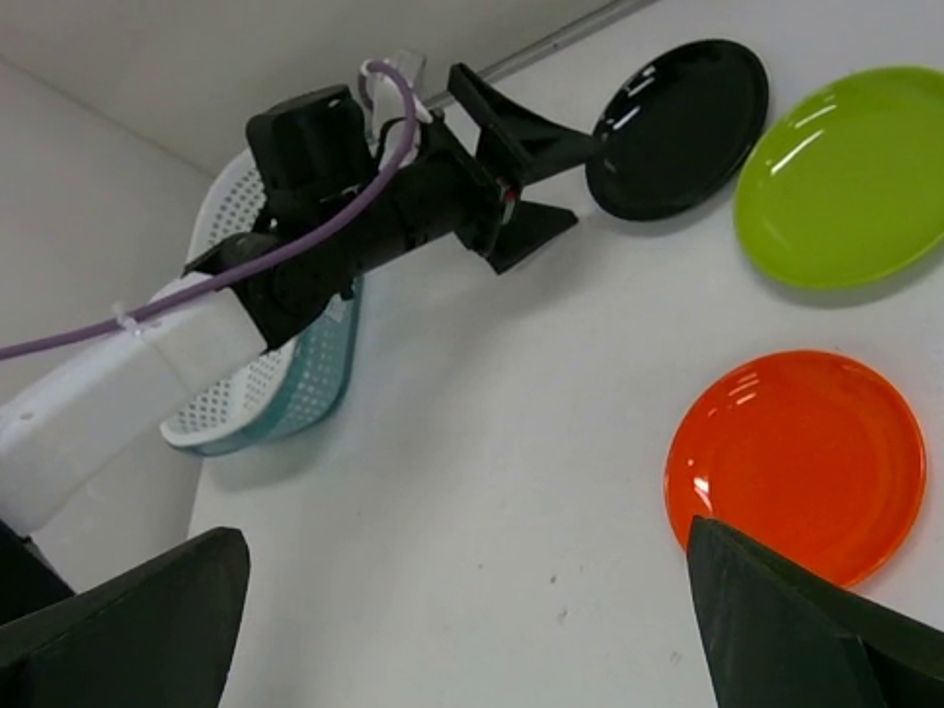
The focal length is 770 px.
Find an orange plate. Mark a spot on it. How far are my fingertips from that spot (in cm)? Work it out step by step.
Where the fingertips would meet: pixel (466, 540), depth ≈ 14.9 cm
Orange plate: pixel (798, 449), depth ≈ 44.8 cm
Forward = object depth − fingertip depth = 44.8 − 14.9 = 29.9 cm
Right of the fingertips ≈ 18.3 cm
Down from the fingertips ≈ -1.4 cm
Distance = √(forward² + right² + down²) = √(29.9² + 18.3² + (-1.4)²) = 35.1 cm
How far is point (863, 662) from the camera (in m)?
0.080
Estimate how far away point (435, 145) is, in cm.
53.0
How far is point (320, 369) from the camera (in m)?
0.719
